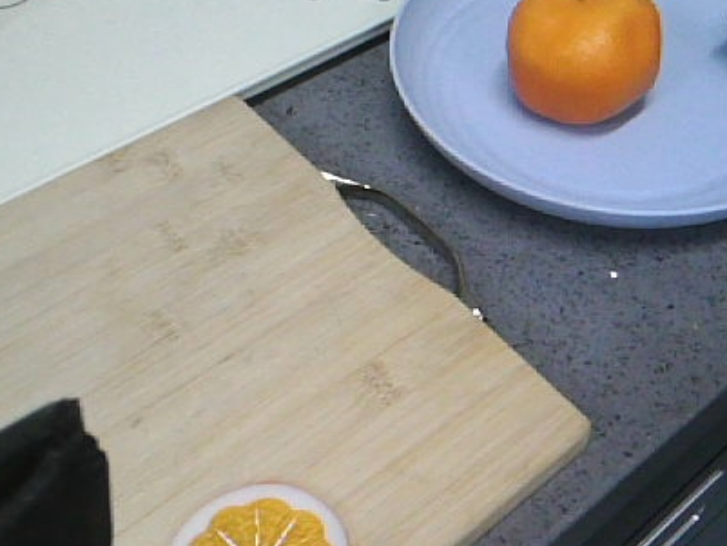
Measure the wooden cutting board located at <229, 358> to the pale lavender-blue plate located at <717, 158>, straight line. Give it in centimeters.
roughly 24.6 cm
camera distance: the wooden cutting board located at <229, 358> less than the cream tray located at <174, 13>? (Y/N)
Y
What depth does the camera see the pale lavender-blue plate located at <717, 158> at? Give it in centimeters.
roughly 41.2 cm
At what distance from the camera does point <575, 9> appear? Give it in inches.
roughly 15.5 in
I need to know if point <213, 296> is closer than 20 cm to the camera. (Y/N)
N
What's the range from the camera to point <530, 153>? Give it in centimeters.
roughly 42.1 cm
